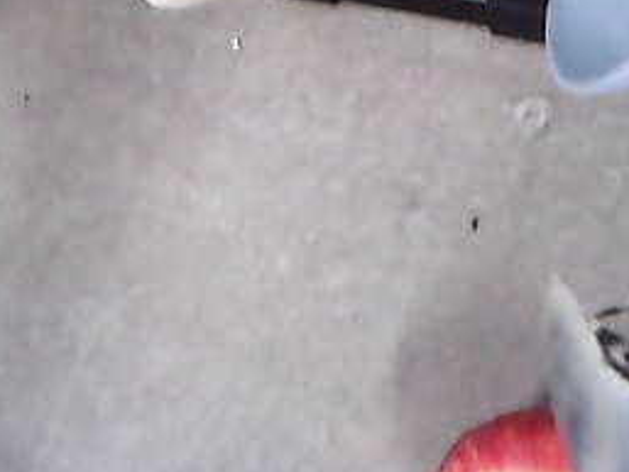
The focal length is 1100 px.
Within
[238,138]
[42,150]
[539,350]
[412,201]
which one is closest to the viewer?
[539,350]

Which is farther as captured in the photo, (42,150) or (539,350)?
(42,150)

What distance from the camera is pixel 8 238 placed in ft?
1.59

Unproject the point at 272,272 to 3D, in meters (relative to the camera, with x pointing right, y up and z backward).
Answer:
(-0.016, -0.014, -0.435)

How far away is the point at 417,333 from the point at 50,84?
207 millimetres

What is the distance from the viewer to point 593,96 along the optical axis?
0.41 metres

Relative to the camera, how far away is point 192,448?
0.43 m

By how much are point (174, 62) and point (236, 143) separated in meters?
0.05

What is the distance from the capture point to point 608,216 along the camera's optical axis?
395mm

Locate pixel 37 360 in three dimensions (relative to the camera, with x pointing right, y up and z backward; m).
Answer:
(-0.117, -0.053, -0.465)

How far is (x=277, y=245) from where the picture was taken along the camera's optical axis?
437 millimetres

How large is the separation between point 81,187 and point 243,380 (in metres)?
0.12

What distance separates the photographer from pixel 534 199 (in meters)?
0.41

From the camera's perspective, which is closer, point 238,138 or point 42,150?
point 238,138

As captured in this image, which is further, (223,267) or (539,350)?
(223,267)

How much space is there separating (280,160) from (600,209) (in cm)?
12.3

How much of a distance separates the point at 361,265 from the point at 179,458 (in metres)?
0.10

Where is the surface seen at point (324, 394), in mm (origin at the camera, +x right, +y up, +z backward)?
(3, -58, -418)

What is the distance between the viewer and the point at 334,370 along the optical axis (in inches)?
16.50

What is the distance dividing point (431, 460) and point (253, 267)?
0.323 feet

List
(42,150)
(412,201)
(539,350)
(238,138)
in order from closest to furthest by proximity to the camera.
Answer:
(539,350) < (412,201) < (238,138) < (42,150)

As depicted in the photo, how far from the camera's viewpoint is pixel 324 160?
438 millimetres

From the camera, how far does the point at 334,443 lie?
16.29 inches
